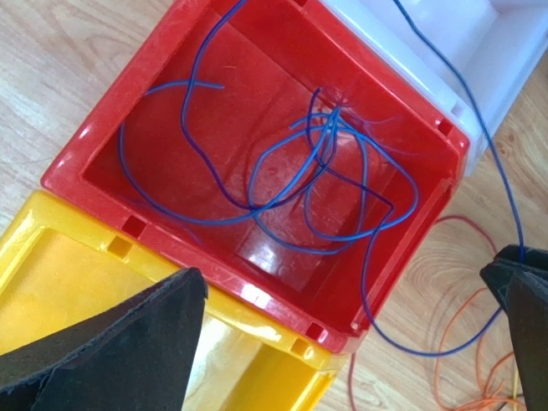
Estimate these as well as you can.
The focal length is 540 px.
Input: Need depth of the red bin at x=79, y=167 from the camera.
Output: 20.4 centimeters
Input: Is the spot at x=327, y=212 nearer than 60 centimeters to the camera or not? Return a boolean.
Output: true
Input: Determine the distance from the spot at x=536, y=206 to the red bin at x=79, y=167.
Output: 30.5 centimeters
